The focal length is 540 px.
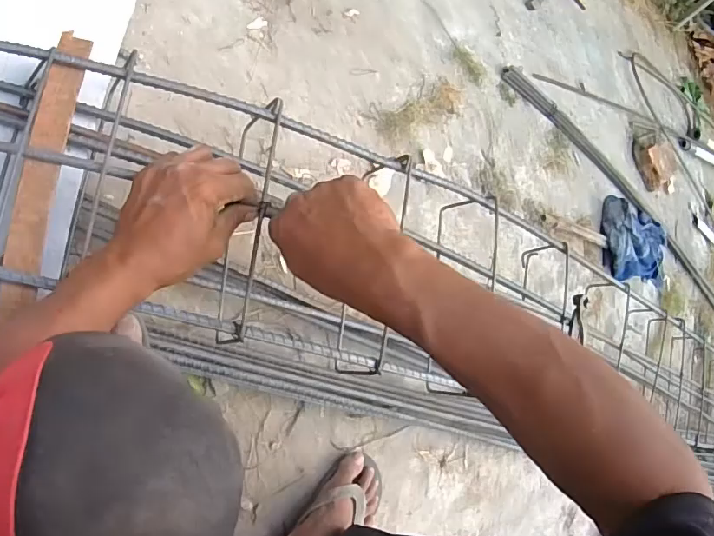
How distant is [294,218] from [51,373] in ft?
0.820

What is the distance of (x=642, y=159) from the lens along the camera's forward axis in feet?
4.164

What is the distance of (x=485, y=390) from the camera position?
322 mm

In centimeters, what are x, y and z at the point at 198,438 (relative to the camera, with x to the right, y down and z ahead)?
(-5.6, 6.1, 17.7)

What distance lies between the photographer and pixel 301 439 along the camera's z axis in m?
0.704

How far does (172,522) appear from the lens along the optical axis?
160 mm

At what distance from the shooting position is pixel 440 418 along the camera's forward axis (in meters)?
0.809

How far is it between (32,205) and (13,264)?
0.051 meters

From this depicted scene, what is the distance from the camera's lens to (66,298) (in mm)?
323

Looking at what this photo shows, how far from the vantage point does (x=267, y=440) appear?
2.221 feet

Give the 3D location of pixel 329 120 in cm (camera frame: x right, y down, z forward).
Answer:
(-3.4, -22.1, 78.3)

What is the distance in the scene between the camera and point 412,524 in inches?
30.55

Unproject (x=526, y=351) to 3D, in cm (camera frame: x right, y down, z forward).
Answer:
(10.2, 4.6, 30.5)

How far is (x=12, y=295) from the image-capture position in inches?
13.71
